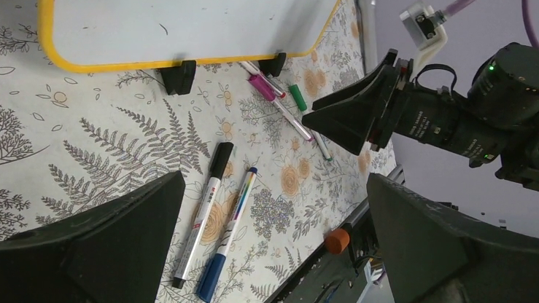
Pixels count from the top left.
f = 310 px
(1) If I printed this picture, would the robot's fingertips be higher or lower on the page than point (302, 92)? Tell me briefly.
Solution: The robot's fingertips are lower in the picture.
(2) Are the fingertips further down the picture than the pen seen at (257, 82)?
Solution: Yes.
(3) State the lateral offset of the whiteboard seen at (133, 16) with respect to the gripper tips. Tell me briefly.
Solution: 9.3cm to the left, more or less.
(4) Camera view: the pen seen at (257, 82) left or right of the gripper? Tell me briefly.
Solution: My answer: left.
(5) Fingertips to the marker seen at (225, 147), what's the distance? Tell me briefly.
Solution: Approximately 17.6cm.
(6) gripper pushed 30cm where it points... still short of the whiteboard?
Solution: no
